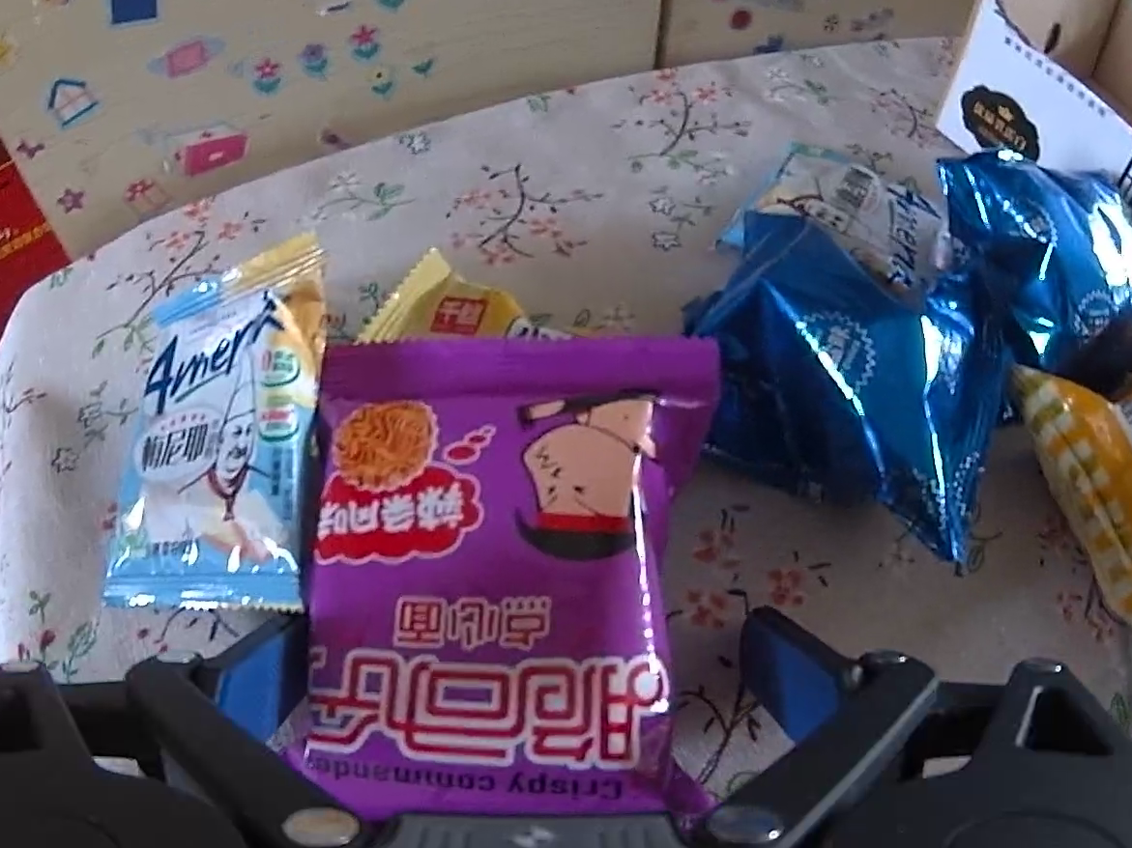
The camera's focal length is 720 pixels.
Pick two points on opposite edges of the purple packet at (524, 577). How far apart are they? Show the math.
True size ≈ 6.4 cm
Edges: (312, 571), (659, 582)
Size in the image = √((659 - 312)² + (582 - 571)²) = 347 px
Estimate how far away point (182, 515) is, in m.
0.151
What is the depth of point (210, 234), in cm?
23.0
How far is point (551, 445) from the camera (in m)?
0.136
